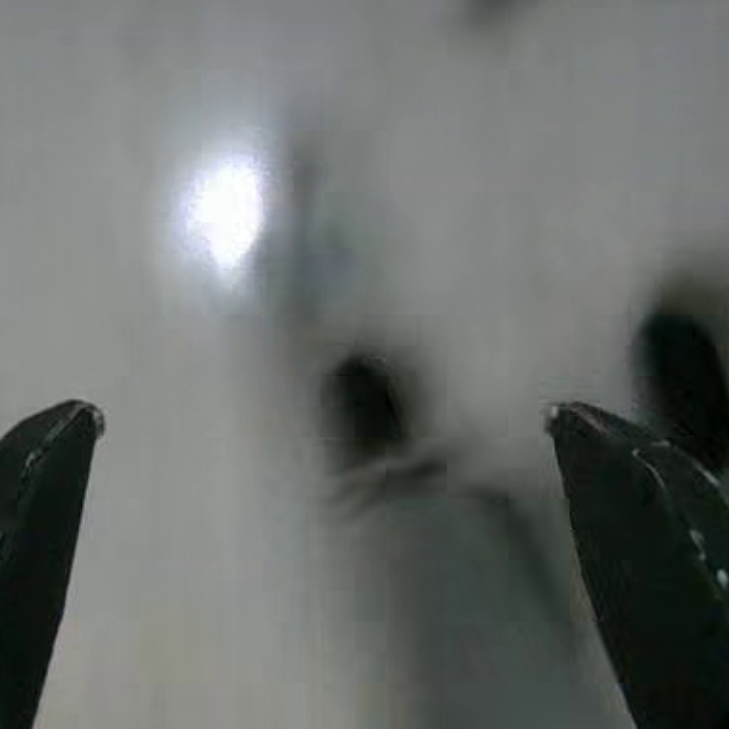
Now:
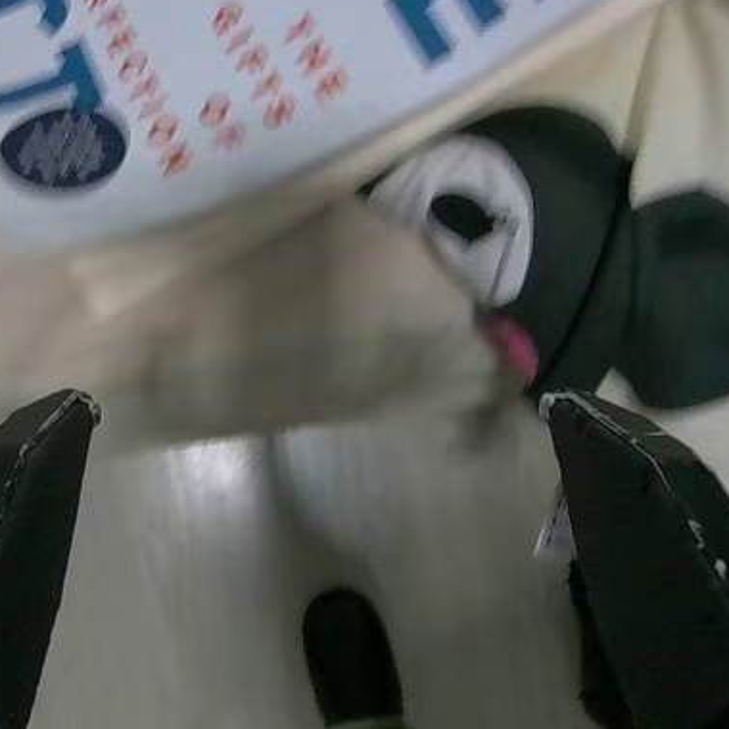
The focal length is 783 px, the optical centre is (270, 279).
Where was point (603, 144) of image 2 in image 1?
out of view
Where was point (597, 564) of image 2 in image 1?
on the gripper
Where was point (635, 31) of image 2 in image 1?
out of view
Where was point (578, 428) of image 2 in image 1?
on the gripper
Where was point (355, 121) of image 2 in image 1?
out of view
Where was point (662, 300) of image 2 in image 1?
out of view
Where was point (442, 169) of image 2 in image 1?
out of view
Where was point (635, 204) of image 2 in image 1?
out of view
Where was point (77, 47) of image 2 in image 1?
out of view
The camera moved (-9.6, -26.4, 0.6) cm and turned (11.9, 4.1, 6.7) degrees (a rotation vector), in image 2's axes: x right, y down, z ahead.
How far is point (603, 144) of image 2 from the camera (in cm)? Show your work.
Same point in image 1: out of view, so can't triangulate
Depth by eye ≈ 19.2 cm
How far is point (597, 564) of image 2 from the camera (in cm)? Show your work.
Same point in image 1: it moves with the camera, so can't triangulate
Depth by eye ≈ 9.4 cm
